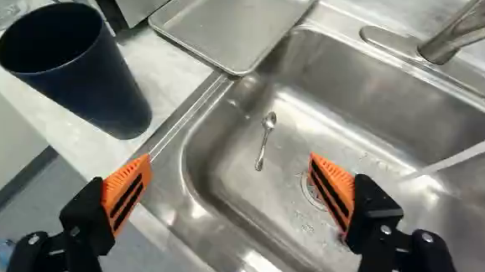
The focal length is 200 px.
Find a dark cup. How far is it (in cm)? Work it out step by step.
Position in the image: (91, 83)
Edge pixels: (59, 104), (109, 29)
Size in the image = sqrt((109 - 59)^2 + (104 - 29)^2) = 90 px
Physical size ≈ 8.4 cm
Distance from the camera = focal length * physical size / size in the image = 200 * 8.4 / 90 = 18.7 cm
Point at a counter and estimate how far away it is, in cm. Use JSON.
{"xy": [158, 58], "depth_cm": 37.1}
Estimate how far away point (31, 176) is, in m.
1.011
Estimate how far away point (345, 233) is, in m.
0.124
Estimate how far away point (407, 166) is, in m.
0.470
